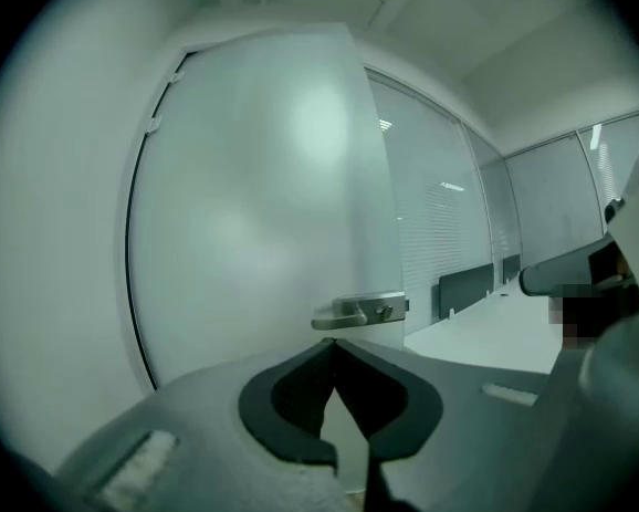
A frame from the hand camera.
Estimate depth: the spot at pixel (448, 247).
76.4 centimeters
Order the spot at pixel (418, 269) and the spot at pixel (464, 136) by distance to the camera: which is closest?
the spot at pixel (418, 269)
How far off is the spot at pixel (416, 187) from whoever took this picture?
71.2 centimeters
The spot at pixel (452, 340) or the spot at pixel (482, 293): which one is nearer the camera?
the spot at pixel (452, 340)
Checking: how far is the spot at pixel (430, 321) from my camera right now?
70.8 centimeters
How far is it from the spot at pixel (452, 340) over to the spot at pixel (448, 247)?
49.2 centimeters
